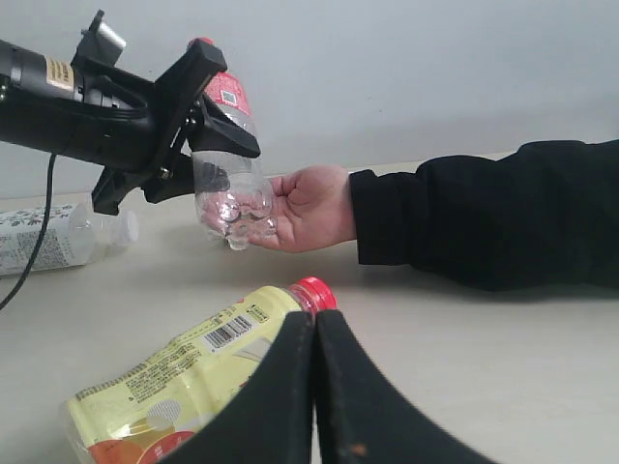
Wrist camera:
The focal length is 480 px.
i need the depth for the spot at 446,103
65.4 cm

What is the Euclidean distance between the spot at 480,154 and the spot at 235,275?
40.9 cm

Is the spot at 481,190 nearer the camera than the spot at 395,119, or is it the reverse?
the spot at 481,190

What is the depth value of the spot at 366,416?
7.2 cm

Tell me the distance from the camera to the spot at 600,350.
36.0 cm

